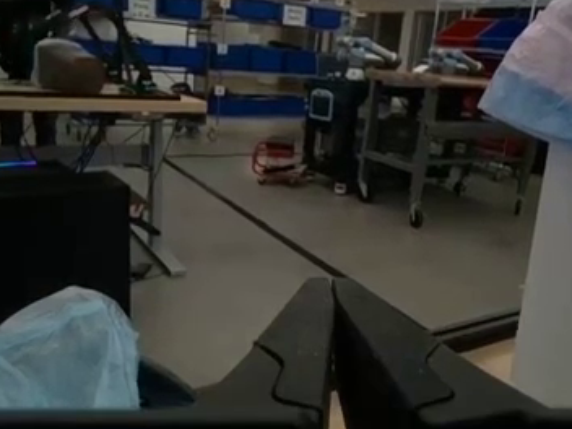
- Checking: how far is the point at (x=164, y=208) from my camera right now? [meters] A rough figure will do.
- Somewhere near 3.51 meters.
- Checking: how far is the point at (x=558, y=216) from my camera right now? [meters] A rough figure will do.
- Somewhere near 0.28 meters.
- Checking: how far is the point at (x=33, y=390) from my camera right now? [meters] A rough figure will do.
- Somewhere near 0.27 meters.
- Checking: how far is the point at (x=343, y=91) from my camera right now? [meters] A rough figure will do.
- Somewhere near 3.76 meters.
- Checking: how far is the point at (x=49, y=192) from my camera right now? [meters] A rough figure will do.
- Somewhere near 1.74 meters.
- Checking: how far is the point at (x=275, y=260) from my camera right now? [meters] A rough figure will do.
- Somewhere near 2.85 meters.
